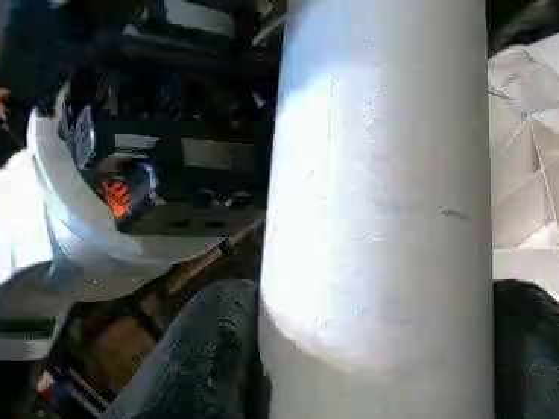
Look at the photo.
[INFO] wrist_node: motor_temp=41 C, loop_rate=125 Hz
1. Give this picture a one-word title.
Cylinder
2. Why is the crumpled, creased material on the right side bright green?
It isn't green; it's whitish.
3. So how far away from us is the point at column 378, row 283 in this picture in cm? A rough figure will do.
8
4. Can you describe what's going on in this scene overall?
A smooth white cylindrical object fills the middle of the view, with bright light falling on part of it. To the left is a dark, cluttered area with a curved white item and a small patch of bright orange, and to the right is pale, creased material. Dark rounded shapes sit at the lower edges on both sides.
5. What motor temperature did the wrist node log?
41 C
